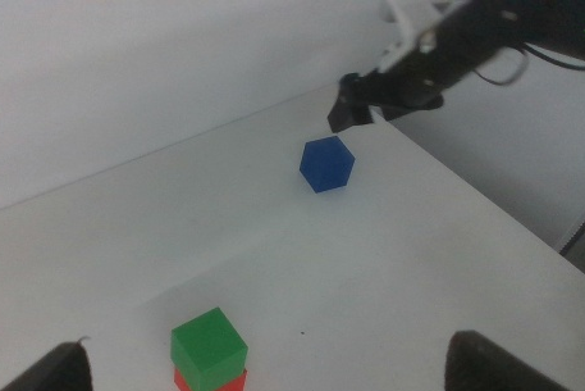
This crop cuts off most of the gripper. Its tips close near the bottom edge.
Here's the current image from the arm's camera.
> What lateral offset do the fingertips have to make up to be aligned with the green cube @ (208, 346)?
4.0 centimeters to the left
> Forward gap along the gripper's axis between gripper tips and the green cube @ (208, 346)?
around 32.9 centimeters
